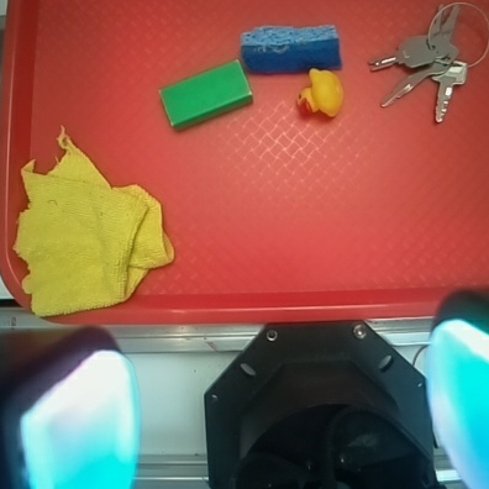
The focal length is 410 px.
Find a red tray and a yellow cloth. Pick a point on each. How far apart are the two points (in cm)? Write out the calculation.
Red tray: at (404, 240), depth ~ 28.7 cm
Yellow cloth: at (84, 229), depth ~ 27.6 cm
Gap across the image ~ 22.2 cm
Depth gap = 28.7 - 27.6 = 1.1 cm
Distance = sqrt(gap across the image**2 + depth gap**2) = sqrt(22.2**2 + 1.1**2) = 22.2 cm
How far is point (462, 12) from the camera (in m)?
0.304
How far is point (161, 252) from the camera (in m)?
0.274
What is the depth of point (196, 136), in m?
0.290
